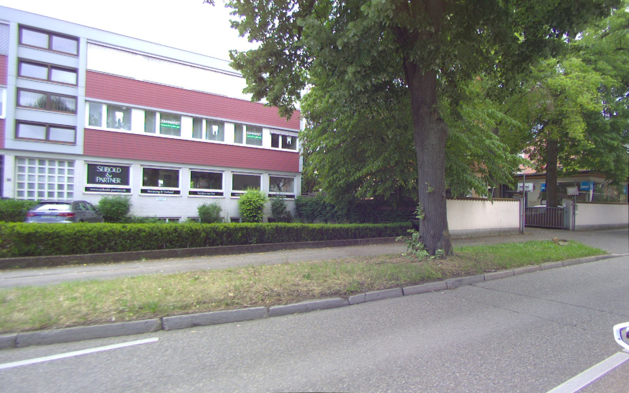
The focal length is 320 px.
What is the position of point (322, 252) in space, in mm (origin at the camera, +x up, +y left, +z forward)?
(-1380, -145, 8705)

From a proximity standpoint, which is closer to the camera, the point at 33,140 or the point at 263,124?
the point at 33,140

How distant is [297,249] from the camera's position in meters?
8.98

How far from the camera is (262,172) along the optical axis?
22636 mm

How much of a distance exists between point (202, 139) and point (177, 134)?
149 cm

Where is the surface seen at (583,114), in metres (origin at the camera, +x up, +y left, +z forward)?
(4.43, -14.48, 17.52)

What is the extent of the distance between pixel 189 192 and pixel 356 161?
461 inches

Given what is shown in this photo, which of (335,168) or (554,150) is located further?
(554,150)

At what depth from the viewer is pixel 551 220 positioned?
20519mm

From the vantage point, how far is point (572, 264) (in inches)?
332

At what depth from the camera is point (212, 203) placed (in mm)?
20092

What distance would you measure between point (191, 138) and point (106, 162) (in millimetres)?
4739

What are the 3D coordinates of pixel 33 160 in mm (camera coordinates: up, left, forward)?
(1892, 14549, 16543)

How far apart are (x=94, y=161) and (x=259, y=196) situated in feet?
30.5

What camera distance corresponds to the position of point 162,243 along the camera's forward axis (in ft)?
27.5

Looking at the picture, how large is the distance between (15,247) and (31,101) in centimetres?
1323

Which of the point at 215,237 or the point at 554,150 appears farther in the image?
the point at 554,150

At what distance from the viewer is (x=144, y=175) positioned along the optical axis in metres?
21.9

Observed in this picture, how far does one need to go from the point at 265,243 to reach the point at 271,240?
0.21 m

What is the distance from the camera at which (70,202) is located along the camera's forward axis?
12.9 metres

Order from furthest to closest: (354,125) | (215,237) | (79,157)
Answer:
(79,157) → (354,125) → (215,237)

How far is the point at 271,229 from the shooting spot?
10210 millimetres

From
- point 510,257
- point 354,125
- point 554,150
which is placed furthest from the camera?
point 554,150
